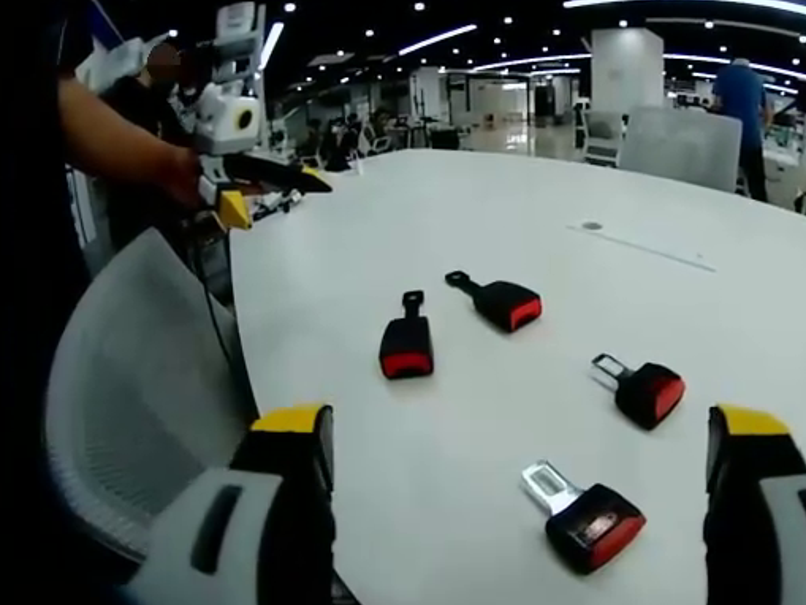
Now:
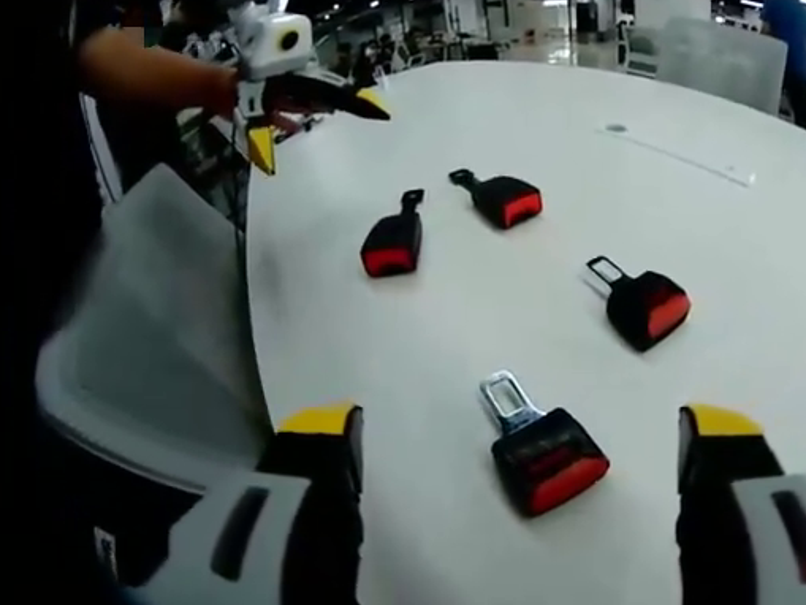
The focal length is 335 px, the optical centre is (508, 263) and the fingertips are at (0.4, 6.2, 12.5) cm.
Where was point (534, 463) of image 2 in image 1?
[586, 530]
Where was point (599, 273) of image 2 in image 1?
[604, 369]
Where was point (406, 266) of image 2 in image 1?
[424, 369]
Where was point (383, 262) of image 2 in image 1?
[402, 365]
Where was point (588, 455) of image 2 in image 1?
[629, 515]
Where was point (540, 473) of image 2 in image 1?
[592, 537]
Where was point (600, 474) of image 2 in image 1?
[640, 529]
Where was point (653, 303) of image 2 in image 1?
[656, 389]
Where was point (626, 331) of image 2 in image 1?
[634, 415]
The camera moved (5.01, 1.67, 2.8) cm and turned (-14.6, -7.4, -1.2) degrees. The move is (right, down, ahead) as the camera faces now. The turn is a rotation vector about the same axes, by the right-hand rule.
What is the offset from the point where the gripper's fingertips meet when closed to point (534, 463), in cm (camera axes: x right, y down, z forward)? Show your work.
In image 1: (586, 530)
Lens distortion: too large to triangulate
Depth ≈ 13.9 cm
Right of the camera ≈ 1.2 cm
Down from the camera ≈ 9.5 cm
From the fingertips = (right, down, depth) - fingertips = (1.2, 9.5, 13.9) - (0.4, 6.2, 12.5) = (0.8, 3.3, 1.4) cm
Would the fingertips close on that exact spot? no
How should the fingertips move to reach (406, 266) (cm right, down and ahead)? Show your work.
In image 1: (424, 369)
Lens distortion: small
Corrected for the turn = (424, 369) rotated by (14.6, 7.4, 1.2) degrees = (470, 278)
Shift in x = 470 - 406 = 64 px
Pixels from centre = 470 - 508 = -38 px
Depth = (focal length * move right - pixels from centre * move ahead) / shift = (335 * 5.01 - (-38) * 2.8) / 64 = (1678.35 - (-106.4)) / 64 = 1784.75 / 64 = 27.9 cm
Right of the camera ≈ -8.9 cm
Down from the camera ≈ 0.3 cm
From the fingertips = (right, down, depth) - fingertips = (-8.9, 0.3, 27.9) - (0.4, 6.2, 12.5) = (-9.3, -5.9, 15.4) cm
Would the fingertips close on that exact spot? no
